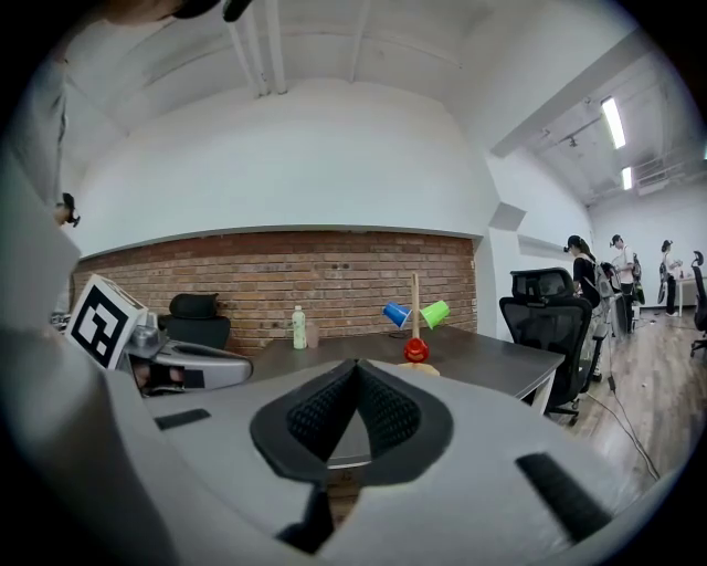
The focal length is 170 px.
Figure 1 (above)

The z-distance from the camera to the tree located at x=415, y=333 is 50.6 cm.
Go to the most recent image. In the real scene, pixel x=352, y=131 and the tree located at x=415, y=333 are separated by 138.5 cm, point to point.
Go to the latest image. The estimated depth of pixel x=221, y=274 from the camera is 93.8 cm.
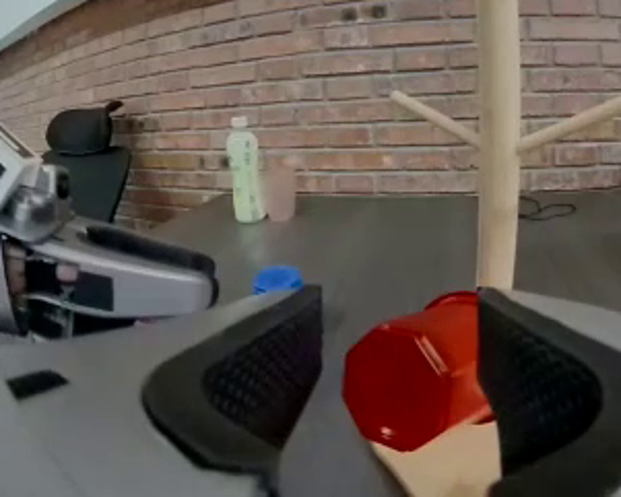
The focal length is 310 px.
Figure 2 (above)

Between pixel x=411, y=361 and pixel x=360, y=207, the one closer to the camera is pixel x=411, y=361.
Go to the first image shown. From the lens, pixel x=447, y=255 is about 119.3 cm away.
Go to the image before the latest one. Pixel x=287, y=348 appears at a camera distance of 79.2 cm.
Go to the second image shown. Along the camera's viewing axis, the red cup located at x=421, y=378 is 11.2 cm out.
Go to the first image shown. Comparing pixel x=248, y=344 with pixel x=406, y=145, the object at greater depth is pixel x=406, y=145.
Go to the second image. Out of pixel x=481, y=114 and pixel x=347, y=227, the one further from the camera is pixel x=347, y=227.
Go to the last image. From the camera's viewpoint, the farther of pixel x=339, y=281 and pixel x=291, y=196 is pixel x=291, y=196.
